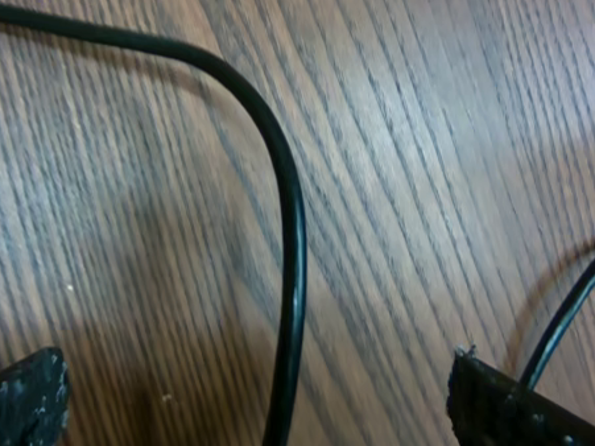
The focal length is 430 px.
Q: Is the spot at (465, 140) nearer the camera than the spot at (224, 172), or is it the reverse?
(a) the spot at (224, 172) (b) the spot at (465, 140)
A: (a) the spot at (224, 172)
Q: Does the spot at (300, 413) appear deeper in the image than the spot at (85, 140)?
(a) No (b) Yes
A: (b) Yes
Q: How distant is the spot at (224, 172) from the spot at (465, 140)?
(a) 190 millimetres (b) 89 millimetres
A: (b) 89 millimetres
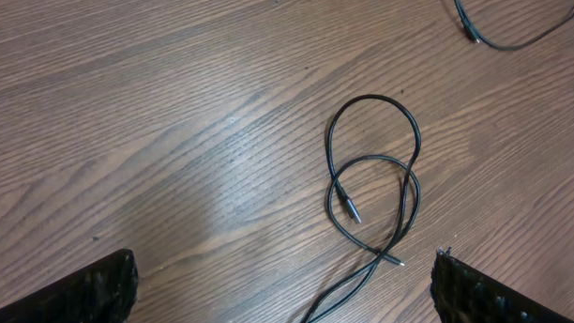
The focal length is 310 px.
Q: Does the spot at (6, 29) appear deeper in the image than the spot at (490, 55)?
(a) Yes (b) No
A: (b) No
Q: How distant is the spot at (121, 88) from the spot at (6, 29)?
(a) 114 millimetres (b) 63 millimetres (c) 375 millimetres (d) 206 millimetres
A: (a) 114 millimetres
